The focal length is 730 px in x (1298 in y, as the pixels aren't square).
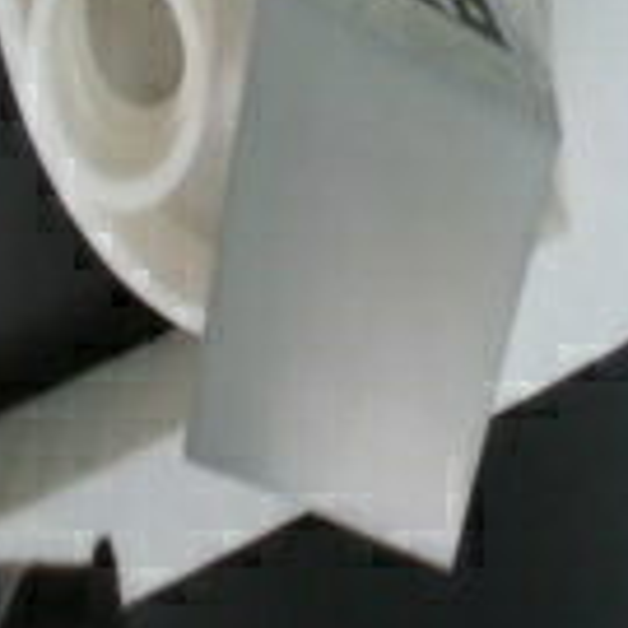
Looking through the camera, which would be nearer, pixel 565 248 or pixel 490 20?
pixel 490 20

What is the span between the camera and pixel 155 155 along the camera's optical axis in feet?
0.510

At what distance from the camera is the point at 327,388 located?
8.8cm

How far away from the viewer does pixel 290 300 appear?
0.085 meters

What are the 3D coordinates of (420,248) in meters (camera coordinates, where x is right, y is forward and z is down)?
(0.012, 0.083, -0.004)

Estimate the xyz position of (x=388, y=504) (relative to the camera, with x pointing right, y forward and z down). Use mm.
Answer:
(9, 91, 13)

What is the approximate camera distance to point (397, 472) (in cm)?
9.0

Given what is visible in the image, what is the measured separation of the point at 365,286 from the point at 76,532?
0.330ft

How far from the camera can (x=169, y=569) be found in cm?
16.7

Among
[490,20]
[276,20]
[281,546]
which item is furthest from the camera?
[281,546]

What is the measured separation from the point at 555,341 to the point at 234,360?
9.7 cm

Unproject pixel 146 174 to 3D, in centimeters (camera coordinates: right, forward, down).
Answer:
(-3.3, 15.0, -1.6)

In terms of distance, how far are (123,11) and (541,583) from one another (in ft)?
0.477

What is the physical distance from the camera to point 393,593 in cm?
21.1

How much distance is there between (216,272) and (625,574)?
0.571 ft

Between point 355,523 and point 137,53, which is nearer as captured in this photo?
point 355,523

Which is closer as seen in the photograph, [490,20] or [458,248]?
[458,248]

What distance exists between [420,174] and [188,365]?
0.335 ft

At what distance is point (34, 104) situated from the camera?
0.141 m

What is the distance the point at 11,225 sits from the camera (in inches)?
6.99

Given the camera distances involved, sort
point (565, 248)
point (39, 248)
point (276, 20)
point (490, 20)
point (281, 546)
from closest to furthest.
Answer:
1. point (276, 20)
2. point (490, 20)
3. point (565, 248)
4. point (39, 248)
5. point (281, 546)

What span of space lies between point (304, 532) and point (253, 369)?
0.398 feet

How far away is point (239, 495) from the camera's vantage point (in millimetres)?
164
